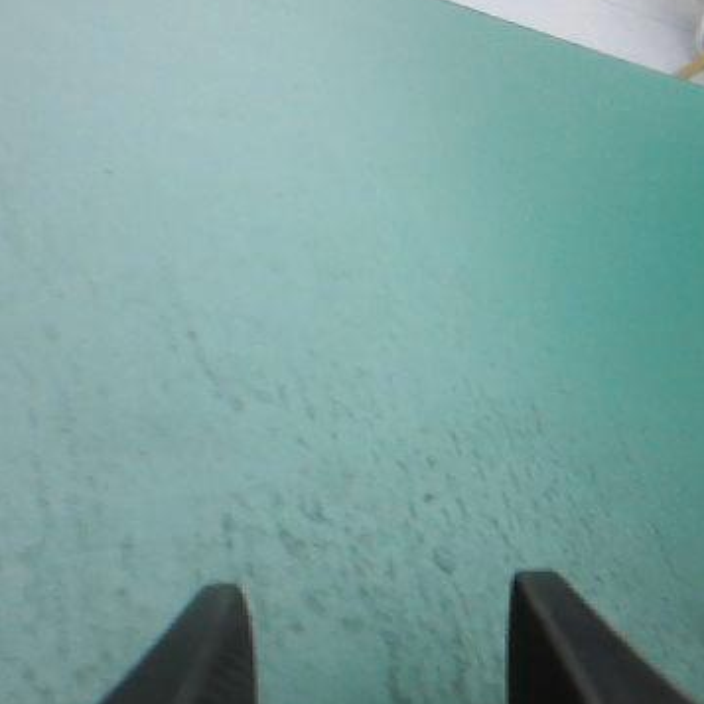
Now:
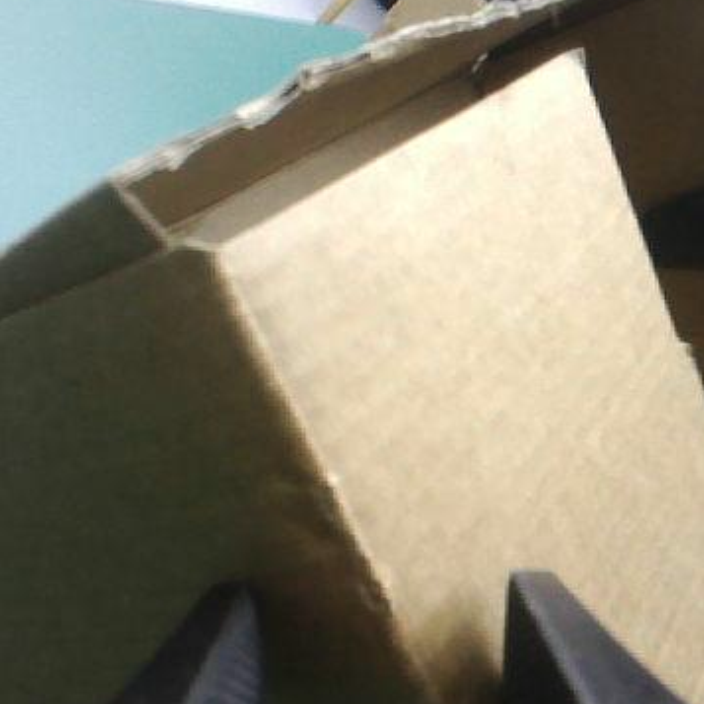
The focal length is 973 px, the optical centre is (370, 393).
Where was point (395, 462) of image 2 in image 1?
out of view
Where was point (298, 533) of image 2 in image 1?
out of view
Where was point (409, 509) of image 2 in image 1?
out of view
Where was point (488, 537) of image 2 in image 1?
out of view
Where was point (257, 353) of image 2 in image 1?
out of view
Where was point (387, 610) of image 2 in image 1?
out of view
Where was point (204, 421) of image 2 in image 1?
out of view
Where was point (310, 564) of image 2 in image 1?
out of view
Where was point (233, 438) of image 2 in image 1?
out of view
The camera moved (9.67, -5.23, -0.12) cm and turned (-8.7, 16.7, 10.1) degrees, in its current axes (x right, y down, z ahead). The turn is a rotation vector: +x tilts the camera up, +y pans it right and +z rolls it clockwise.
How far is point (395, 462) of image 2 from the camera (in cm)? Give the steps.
In image 1: out of view, so can't triangulate
Estimated depth ≈ 11.2 cm
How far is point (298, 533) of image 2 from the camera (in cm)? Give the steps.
In image 1: out of view, so can't triangulate
Estimated depth ≈ 10.5 cm
